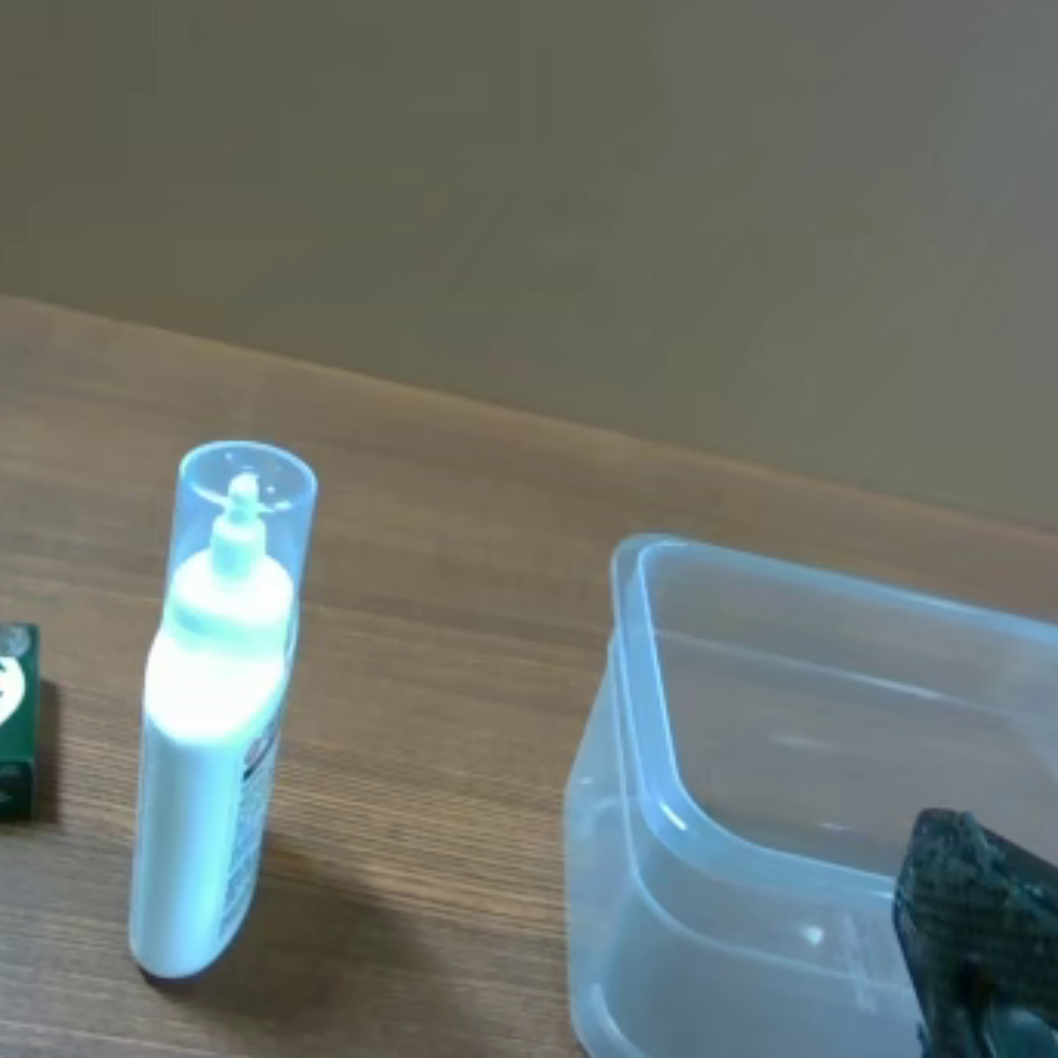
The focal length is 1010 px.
What is the Euclidean distance between the bottle at pixel (226, 640) and the container at pixel (825, 701)? Measure in centimetres. Tell me briefly.
Answer:
21.3 centimeters or so.
Does the bottle have a width larger than 6.6 centimeters?
Answer:
No.
depth of the container at pixel (825, 701)
Measure in centimetres. Tell me briefly.
Answer:
Depth: 32.9 centimeters.
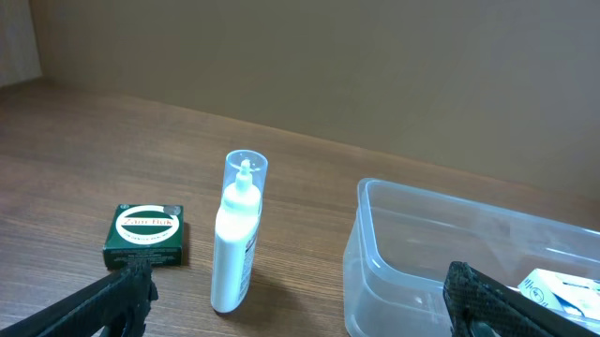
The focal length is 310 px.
What is the Euclidean distance between the dark green box at pixel (144, 238) and the bottle at pixel (238, 214)? Measure in centimetres. Tell me briefly.
Answer:
12.2 centimeters or so.
depth of the bottle
Measure in centimetres. Tell me briefly.
Answer:
Depth: 21.1 centimeters.
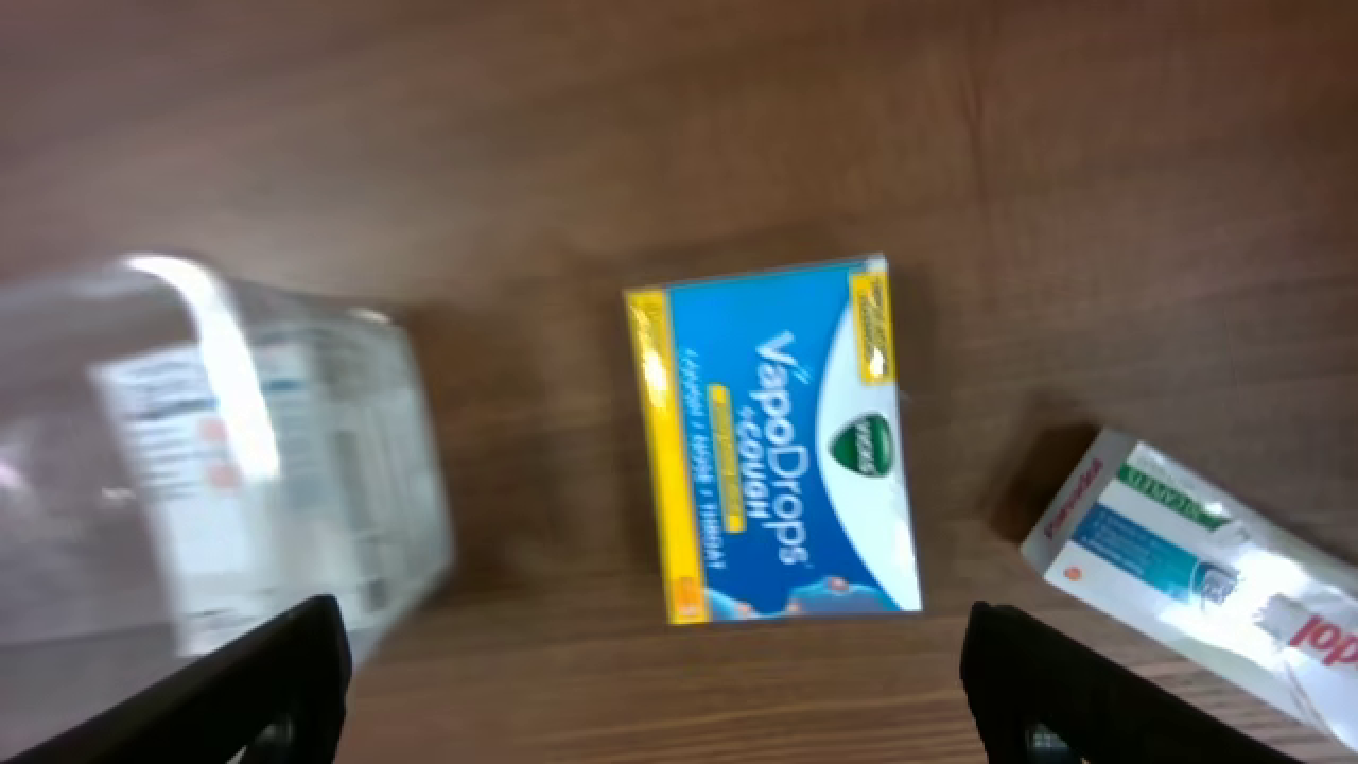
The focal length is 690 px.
What is the Euclidean distance between the white box at pixel (1148, 544) and the blue-and-yellow lozenge carton at pixel (767, 353)? Measure in centimetres. Tell me briefly.
Answer:
12.5 centimeters or so.
depth of the blue-and-yellow lozenge carton
Measure in centimetres. Tell me briefly.
Answer:
Depth: 21.3 centimeters.
